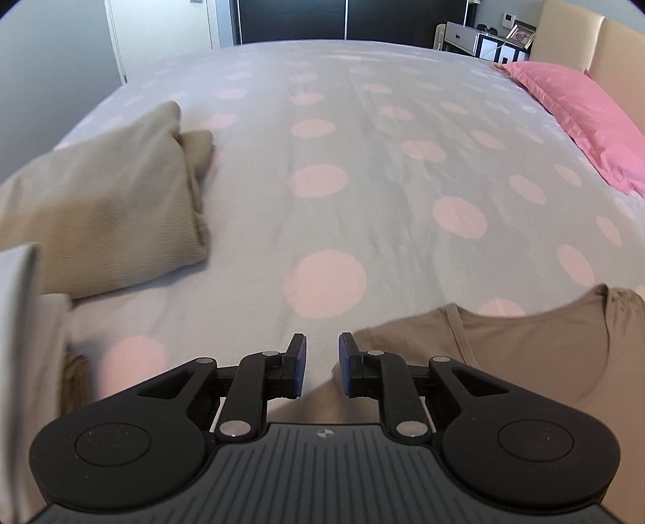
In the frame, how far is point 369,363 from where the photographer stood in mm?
102

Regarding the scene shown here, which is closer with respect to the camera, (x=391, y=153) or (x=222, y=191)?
(x=222, y=191)

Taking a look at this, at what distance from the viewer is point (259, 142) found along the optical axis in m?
0.421

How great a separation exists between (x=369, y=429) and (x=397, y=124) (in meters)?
0.513

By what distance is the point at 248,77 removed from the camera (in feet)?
2.165

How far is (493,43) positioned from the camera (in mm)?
1103

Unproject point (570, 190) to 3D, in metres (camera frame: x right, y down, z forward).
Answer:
(0.448, -0.132, 0.394)

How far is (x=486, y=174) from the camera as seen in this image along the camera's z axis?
39.1 cm

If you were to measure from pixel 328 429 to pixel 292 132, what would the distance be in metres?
0.456

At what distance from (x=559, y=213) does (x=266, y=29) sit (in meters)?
2.216

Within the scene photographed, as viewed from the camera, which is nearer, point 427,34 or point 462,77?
point 462,77

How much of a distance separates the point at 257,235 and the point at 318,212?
0.070m

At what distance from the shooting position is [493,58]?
115.8 cm

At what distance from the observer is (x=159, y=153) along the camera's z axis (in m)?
0.278

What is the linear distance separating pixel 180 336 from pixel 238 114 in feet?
1.439

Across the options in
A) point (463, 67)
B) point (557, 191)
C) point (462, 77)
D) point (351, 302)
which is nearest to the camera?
point (351, 302)

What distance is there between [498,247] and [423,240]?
94 mm

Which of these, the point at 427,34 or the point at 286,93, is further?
the point at 427,34

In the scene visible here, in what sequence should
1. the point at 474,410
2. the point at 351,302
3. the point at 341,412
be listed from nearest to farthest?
the point at 474,410 < the point at 341,412 < the point at 351,302

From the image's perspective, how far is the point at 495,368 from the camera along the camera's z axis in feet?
0.683

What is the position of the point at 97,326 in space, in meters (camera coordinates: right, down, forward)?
(-0.215, 0.060, 0.223)

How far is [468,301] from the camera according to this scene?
252 millimetres

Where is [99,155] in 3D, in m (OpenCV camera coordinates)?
(-0.271, -0.132, 0.275)
